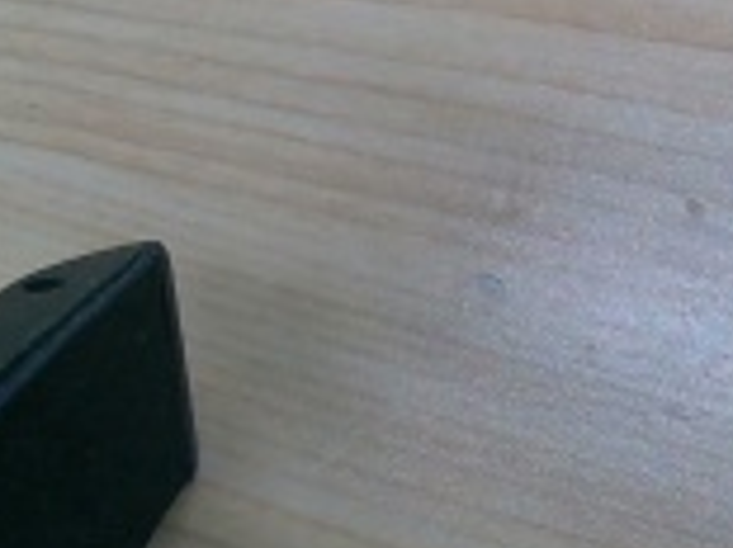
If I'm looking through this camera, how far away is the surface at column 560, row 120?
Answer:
Roughly 111 millimeters.
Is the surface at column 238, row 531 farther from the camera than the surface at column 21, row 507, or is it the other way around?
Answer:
The surface at column 238, row 531.
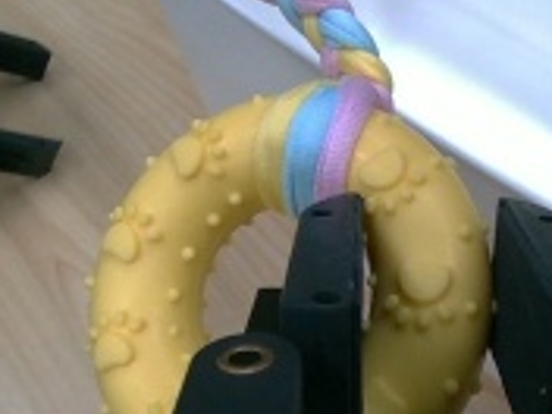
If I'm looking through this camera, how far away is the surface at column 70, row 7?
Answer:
Roughly 465 millimeters.
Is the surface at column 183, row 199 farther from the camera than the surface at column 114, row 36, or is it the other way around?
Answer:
The surface at column 114, row 36.
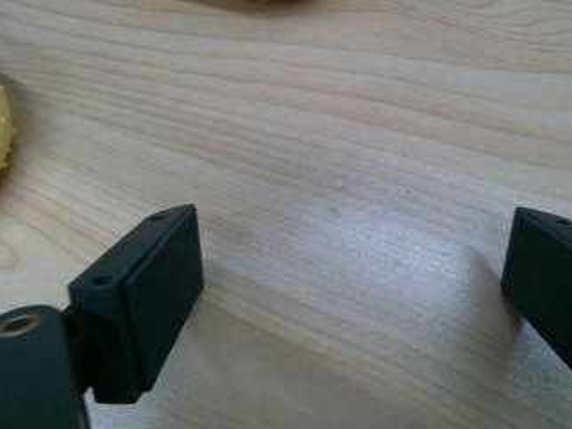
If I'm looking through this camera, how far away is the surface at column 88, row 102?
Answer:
Roughly 135 millimeters.
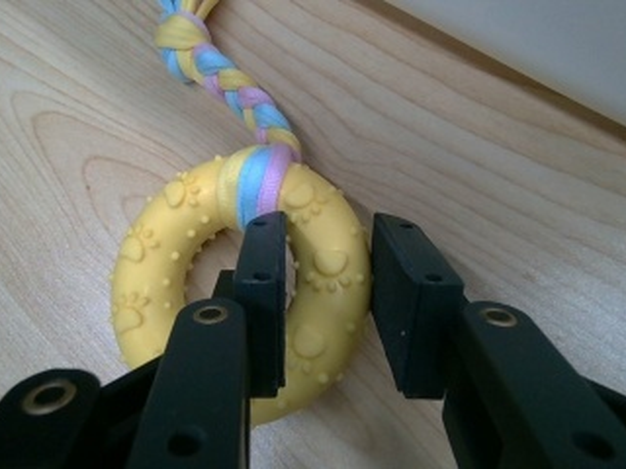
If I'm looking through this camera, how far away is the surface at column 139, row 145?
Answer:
Roughly 140 millimeters.
